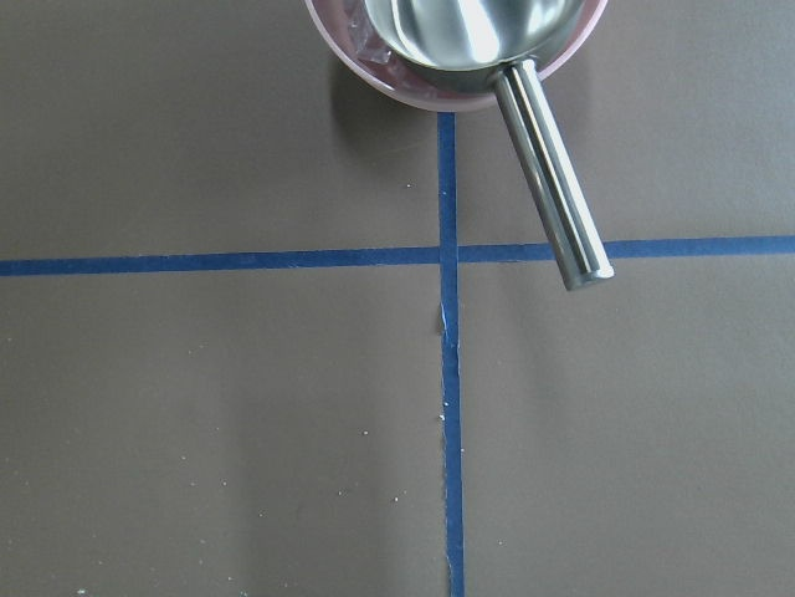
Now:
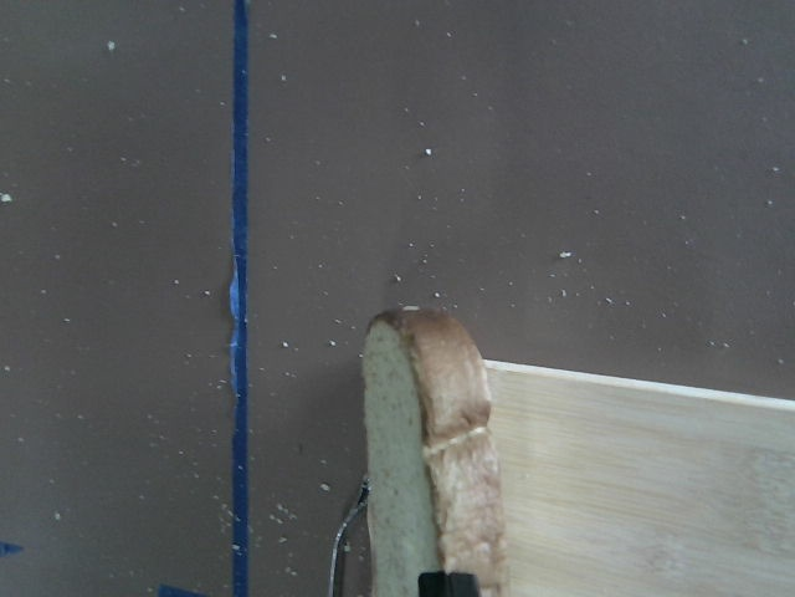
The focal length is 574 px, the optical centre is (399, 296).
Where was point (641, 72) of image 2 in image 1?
[123, 469]
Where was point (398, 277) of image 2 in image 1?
out of view
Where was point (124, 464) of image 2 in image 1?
out of view
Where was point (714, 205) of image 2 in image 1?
[171, 562]
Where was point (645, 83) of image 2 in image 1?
[126, 476]
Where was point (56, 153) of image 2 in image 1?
out of view
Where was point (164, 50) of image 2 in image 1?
out of view
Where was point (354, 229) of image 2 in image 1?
out of view
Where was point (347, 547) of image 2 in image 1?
out of view
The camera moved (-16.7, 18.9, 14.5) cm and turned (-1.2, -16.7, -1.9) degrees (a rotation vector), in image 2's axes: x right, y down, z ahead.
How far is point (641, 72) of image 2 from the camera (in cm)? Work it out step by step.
In image 1: (123, 469)
Lens distortion: small
Corrected for the turn = (123, 469) rotated by (1.2, 16.7, 1.9) degrees = (305, 436)
Parallax in y = 436 - 72 = 364 px
Pixels from centre = 436 - 296 = 140 px
Depth = (focal length * move down - pixels from centre * move ahead) / parallax = (574 * 18.9 - 140 * 14.5) / 364 = (10848.6 - 2030) / 364 = 8818.6 / 364 = 24.2 cm
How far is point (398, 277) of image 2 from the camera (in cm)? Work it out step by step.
In image 1: out of view, so can't triangulate
Depth ~ 28.5 cm
